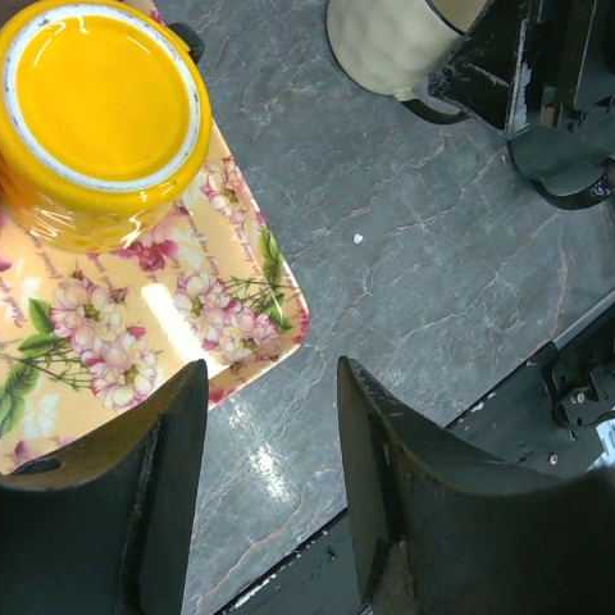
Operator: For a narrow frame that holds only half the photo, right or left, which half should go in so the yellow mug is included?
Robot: Left
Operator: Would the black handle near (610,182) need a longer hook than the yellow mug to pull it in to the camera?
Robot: Yes
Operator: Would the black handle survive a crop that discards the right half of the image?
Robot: No
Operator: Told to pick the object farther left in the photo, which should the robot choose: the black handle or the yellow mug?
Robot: The yellow mug
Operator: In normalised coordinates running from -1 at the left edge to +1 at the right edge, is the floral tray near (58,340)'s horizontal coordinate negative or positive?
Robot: Negative
